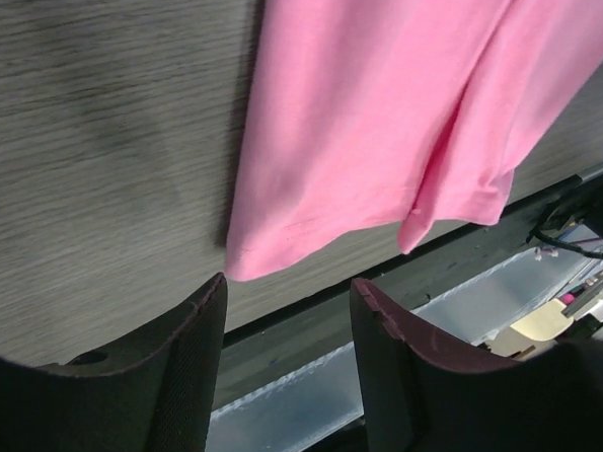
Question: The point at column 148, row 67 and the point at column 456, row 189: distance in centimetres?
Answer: 20.3 cm.

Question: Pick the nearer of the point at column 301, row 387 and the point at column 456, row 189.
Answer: The point at column 456, row 189.

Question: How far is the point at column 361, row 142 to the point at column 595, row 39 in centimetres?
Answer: 16.1 cm.

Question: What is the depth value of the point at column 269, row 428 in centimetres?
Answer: 48.2 cm.

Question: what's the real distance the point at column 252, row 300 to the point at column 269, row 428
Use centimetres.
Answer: 31.0 cm.

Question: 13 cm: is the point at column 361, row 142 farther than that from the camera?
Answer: Yes.

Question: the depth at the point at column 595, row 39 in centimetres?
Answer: 22.5 cm.

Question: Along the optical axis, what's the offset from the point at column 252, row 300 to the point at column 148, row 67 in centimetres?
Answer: -12.9 cm.

